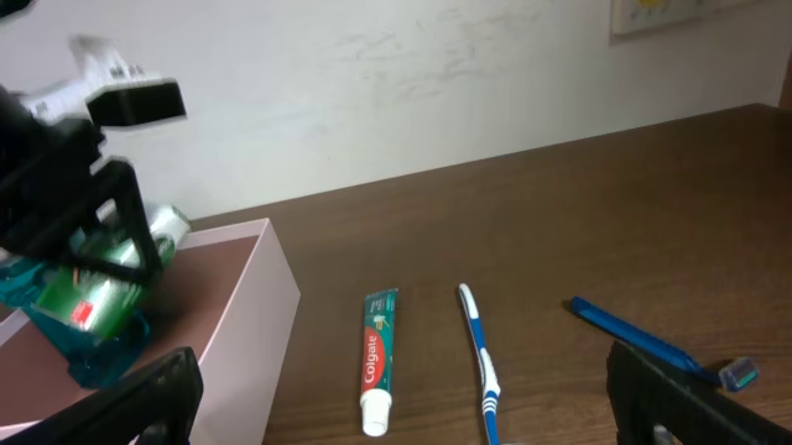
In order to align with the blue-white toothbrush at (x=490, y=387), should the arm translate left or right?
right
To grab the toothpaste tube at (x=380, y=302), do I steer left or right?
left
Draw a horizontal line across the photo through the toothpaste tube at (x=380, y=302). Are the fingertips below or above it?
below
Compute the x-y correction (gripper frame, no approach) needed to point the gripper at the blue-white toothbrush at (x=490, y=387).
right 63mm, down 136mm
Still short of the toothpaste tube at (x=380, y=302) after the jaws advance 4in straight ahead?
yes
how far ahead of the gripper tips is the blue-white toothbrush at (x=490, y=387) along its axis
about 121mm
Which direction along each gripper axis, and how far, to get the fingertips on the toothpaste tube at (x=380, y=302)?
left 12mm, down 144mm, forward 225mm
